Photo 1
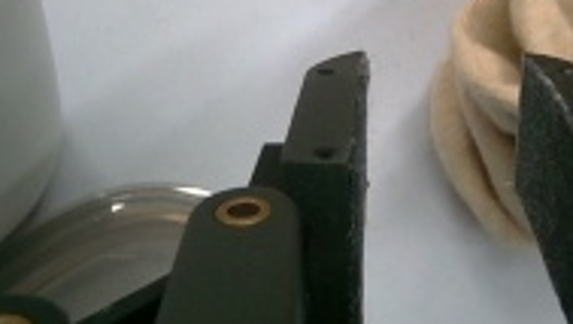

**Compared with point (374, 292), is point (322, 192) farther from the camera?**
no

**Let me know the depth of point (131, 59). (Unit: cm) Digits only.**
15.9

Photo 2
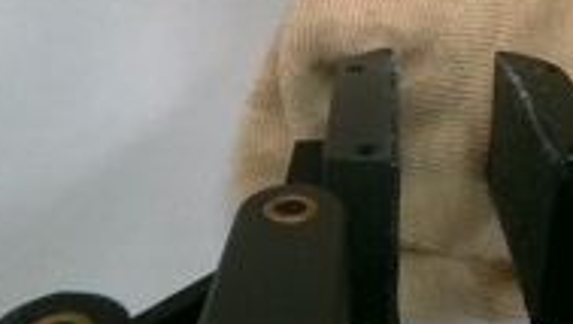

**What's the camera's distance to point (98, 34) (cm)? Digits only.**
12.1

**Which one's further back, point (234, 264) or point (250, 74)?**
point (250, 74)

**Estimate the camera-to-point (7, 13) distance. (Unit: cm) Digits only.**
12.0

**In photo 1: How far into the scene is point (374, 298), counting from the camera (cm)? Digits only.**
14.9

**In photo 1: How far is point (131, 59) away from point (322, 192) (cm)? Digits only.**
10.1

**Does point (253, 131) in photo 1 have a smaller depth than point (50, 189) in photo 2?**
no

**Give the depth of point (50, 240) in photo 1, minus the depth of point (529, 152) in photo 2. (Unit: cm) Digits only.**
6.3

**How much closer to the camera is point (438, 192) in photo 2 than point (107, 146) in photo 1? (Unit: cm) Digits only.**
5.5

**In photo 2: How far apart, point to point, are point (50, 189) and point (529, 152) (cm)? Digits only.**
7.6

